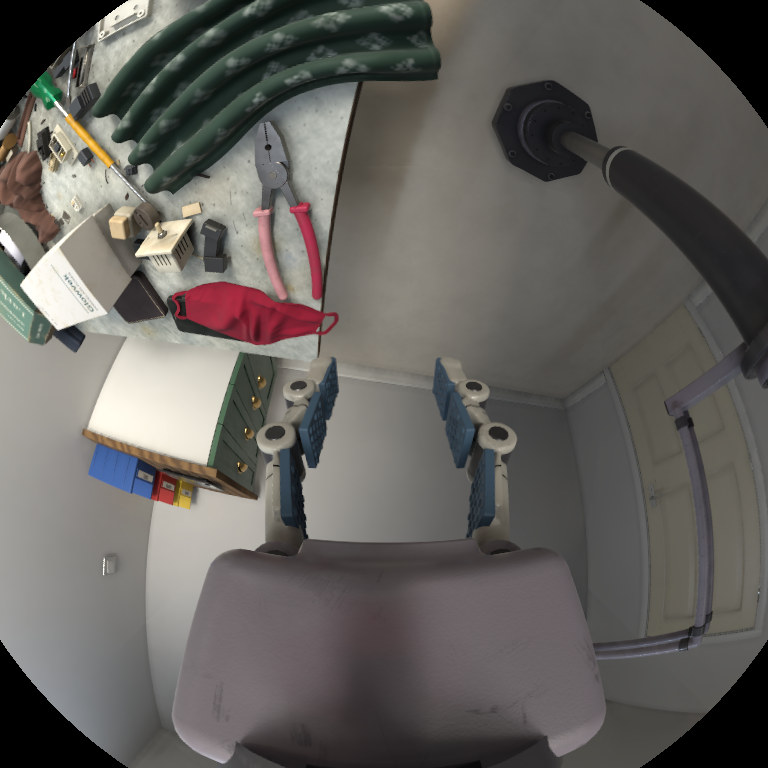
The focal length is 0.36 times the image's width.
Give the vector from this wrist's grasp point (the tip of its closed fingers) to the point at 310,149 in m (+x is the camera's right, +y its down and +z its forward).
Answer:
(-0.061, -0.195, 0.025)

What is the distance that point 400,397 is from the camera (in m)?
1.719

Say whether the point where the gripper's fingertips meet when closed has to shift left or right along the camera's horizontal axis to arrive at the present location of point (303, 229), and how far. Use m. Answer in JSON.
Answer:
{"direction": "left", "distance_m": 0.076}

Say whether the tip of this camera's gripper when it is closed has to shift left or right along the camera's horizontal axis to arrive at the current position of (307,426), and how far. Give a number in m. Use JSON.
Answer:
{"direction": "left", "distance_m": 0.029}

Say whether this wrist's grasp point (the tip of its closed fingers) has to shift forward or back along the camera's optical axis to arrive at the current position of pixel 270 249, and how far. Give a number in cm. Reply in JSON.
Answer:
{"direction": "forward", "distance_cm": 10.3}

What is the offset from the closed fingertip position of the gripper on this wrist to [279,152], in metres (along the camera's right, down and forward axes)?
(-0.084, -0.188, 0.016)

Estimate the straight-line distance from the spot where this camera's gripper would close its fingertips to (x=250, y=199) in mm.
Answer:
226

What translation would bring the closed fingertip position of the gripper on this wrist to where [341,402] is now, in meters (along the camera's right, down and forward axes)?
(-0.249, 0.104, 1.469)

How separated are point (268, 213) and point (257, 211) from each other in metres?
0.012

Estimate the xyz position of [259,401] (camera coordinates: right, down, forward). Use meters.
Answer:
(-0.535, 0.075, 1.113)

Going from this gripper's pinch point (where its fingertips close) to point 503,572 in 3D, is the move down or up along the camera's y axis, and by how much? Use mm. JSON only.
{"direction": "down", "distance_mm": 31}

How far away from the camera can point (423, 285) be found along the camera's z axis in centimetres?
118.6

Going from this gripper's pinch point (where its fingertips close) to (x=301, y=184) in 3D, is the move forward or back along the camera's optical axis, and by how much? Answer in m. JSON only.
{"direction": "forward", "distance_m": 0.054}

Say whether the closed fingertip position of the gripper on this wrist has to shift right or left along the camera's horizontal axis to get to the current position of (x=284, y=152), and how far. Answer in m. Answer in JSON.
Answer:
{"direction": "left", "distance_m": 0.080}

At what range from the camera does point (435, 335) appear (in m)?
1.482

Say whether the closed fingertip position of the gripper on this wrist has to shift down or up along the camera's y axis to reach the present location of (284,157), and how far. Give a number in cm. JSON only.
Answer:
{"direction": "up", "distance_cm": 18.5}

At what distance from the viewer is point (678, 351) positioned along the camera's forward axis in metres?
1.020

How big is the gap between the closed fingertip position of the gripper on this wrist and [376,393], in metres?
1.555

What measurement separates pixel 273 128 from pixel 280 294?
0.186m
